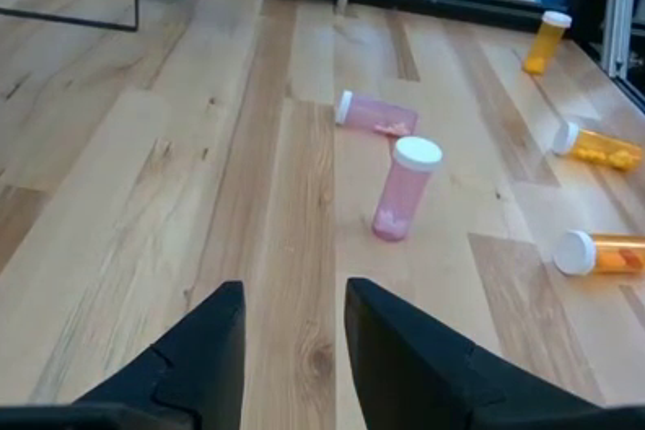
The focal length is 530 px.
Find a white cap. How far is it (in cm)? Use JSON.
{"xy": [575, 248], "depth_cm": 31.8}
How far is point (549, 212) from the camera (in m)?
0.375
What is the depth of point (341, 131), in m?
0.427
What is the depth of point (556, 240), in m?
0.351
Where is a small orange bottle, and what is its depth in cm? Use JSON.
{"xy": [596, 149], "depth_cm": 43.3}
